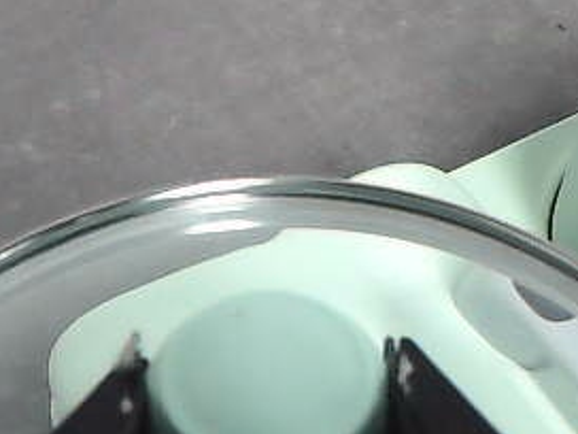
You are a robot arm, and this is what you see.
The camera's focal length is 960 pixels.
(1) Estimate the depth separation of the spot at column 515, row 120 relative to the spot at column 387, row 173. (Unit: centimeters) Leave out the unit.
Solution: 13.2
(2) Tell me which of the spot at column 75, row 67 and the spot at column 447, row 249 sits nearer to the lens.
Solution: spot at column 447, row 249
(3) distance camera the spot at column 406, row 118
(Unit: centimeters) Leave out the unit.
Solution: 49.1
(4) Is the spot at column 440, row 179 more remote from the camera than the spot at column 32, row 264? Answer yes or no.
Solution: Yes
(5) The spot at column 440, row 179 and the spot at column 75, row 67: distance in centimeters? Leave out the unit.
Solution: 23.5
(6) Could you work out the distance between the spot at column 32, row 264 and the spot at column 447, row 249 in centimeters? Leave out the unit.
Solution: 7.9
